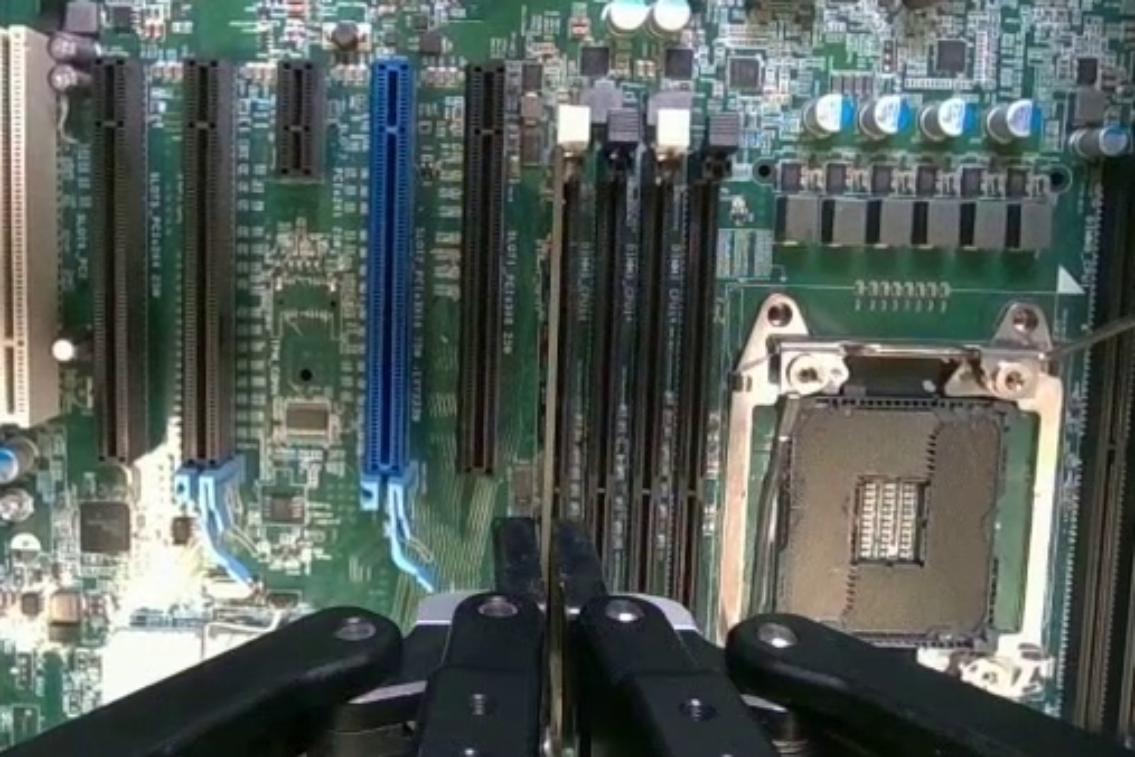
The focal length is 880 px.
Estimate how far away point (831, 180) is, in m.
0.196
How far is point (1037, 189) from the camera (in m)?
0.196
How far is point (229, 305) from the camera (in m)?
0.196
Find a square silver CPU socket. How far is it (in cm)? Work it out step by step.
Location: (885, 482)
Edge pixels: (723, 464), (1056, 490)
Span in pixels = √((1056 - 723)² + (490 - 464)²) = 334 px
True span ≈ 7.8 cm
Depth = focal length × true span / span in pixels = 880 × 7.8 / 334 = 20.6 cm
